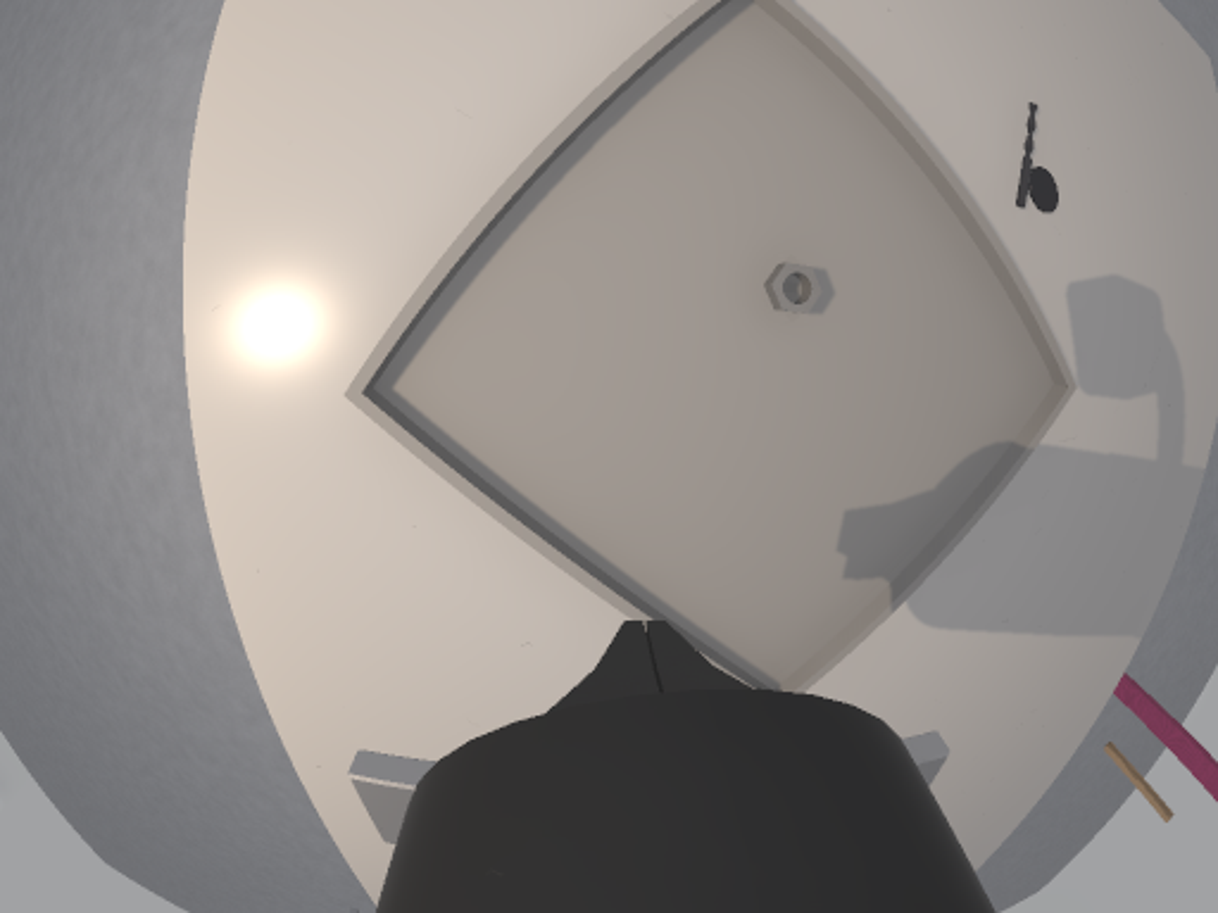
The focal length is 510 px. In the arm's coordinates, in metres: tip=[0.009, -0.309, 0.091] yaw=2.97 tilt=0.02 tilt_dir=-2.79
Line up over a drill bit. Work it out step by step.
Drill bit: pixel (1026, 160)
Going straight down, the gripper lands at: (622, 505)
Error right in the picture ≈ 0.175 m
Error up in the picture ≈ 0.154 m
Picture right, in the arm's axes = (cos(yaw), sin(yaw)) = (cos(2.97), sin(2.97)) = (-0.985, 0.171)
Picture up, in the arm's axes = (-sin(yaw), cos(yaw)) = (-0.171, -0.985)
Move = error right × picture right + error up × picture up = 0.175 × (-0.985, 0.171) + 0.154 × (-0.171, -0.985) = (-0.199, -0.122) m
New position = tip + move = (0.009, -0.309) + (-0.199, -0.122) = (-0.190, -0.431) m
Distance to move = √((-0.199)² + (-0.122)²) = 0.233 m
Lined up to begin with (within 0.02 m)? 0.233 ≥ 0.02, so no
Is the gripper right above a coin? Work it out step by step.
Coin: pixel (1043, 189)
Going straight down, the gripper lands at: (622, 505)
Error right in the picture ≈ 0.189 m
Error up in the picture ≈ 0.144 m
Picture right, in the arm's axes = (cos(yaw), sin(yaw)) = (cos(2.97), sin(2.97)) = (-0.985, 0.171)
Picture up, in the arm's axes = (-sin(yaw), cos(yaw)) = (-0.171, -0.985)
Move = error right × picture right + error up × picture up = 0.189 × (-0.985, 0.171) + 0.144 × (-0.171, -0.985) = (-0.211, -0.110) m
New position = tip + move = (0.009, -0.309) + (-0.211, -0.110) = (-0.202, -0.419) m
Distance to move = √((-0.211)² + (-0.110)²) = 0.238 m
Lined up (within 0.02 m)? 0.238 ≥ 0.02, so no
